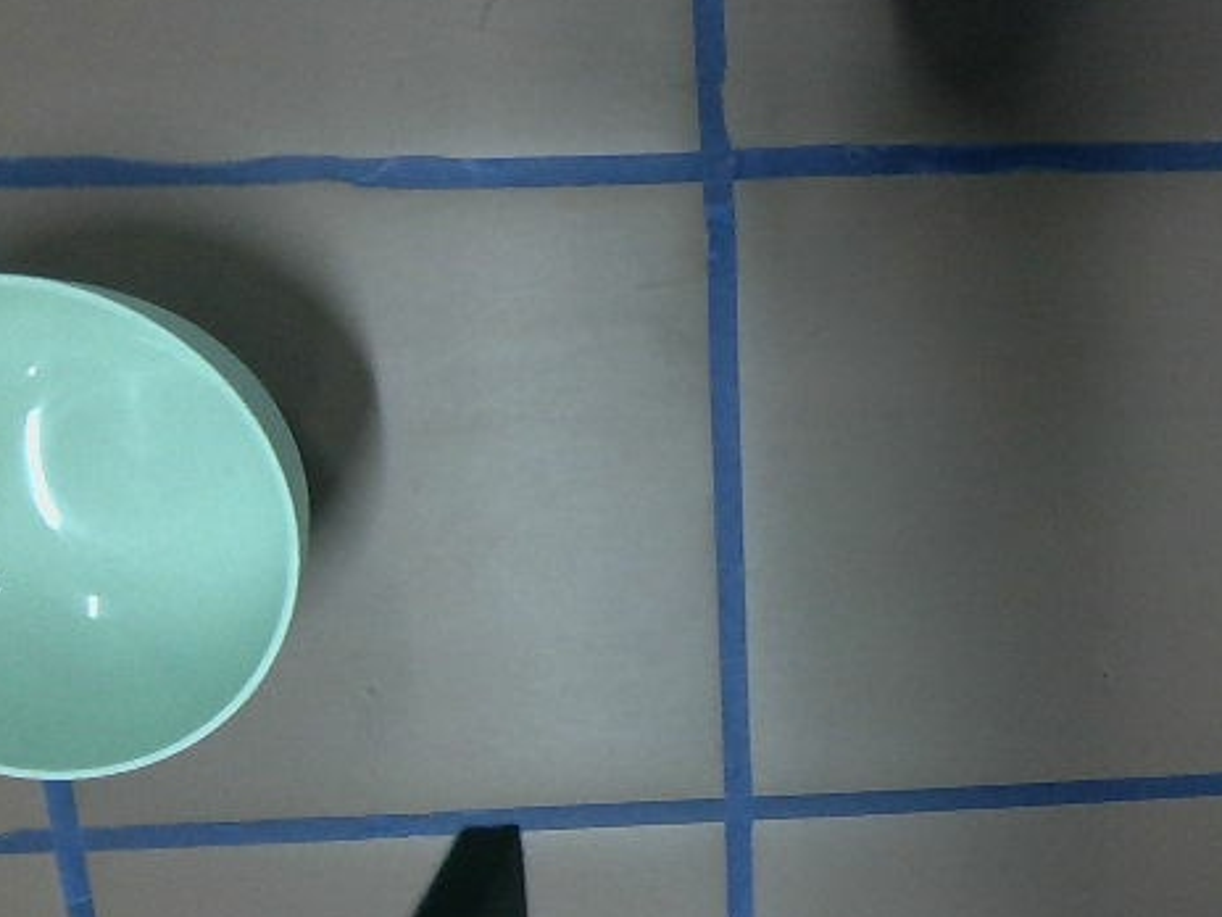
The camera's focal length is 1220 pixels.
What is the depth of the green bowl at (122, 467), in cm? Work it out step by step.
Physical size ≈ 14.1 cm
Edge pixels: (126, 296), (126, 770)
Size in pixels = 770 - 296 = 474 px
Distance from the camera = focal length · physical size / size in pixels = 1220 · 14.1 / 474 = 36.3 cm
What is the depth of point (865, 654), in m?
0.450
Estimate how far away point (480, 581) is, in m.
0.431
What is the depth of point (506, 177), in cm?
40.1
